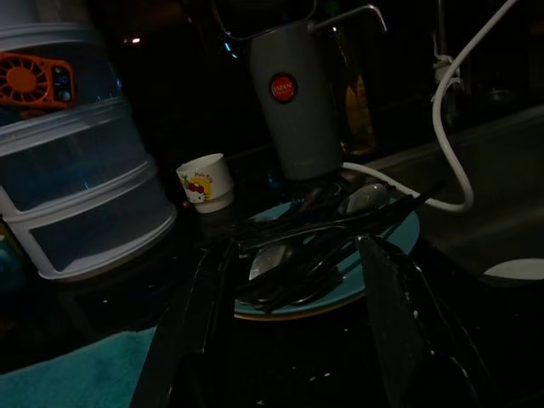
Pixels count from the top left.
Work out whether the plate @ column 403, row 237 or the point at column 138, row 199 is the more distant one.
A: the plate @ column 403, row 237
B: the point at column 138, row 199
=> B
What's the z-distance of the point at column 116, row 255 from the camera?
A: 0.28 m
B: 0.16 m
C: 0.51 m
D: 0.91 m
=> C
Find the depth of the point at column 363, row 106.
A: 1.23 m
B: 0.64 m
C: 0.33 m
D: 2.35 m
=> B
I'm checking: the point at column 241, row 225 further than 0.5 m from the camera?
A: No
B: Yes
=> A
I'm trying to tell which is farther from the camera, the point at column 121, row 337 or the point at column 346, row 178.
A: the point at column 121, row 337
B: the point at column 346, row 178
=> B
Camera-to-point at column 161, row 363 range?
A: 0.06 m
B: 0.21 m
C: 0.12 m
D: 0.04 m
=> A
